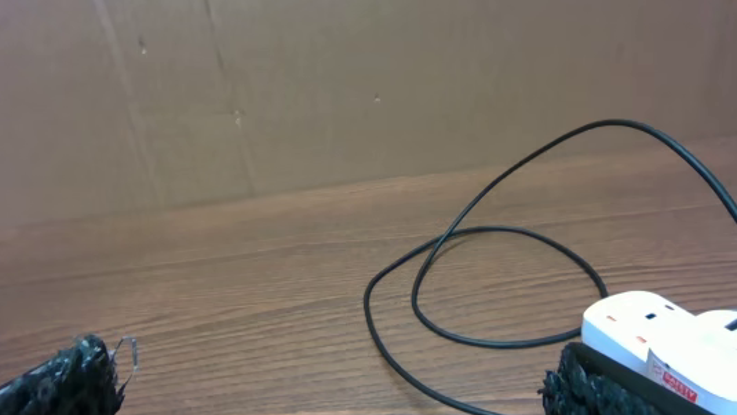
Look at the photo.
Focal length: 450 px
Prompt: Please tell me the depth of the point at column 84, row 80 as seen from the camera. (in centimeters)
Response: 57.5

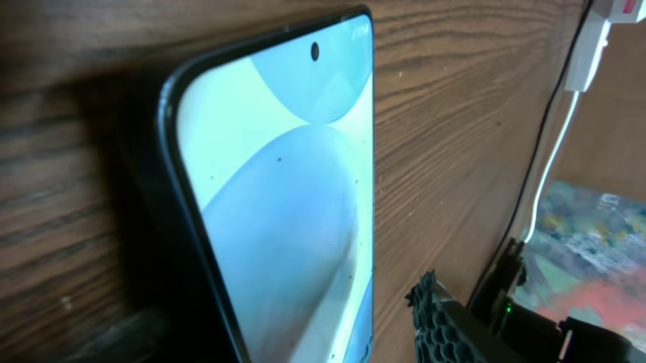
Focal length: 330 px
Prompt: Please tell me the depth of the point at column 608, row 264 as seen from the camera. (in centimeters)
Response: 85.5

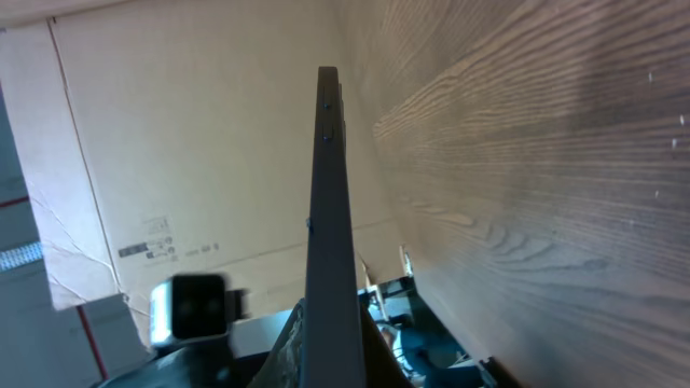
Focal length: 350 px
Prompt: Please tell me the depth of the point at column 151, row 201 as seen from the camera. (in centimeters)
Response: 88.7

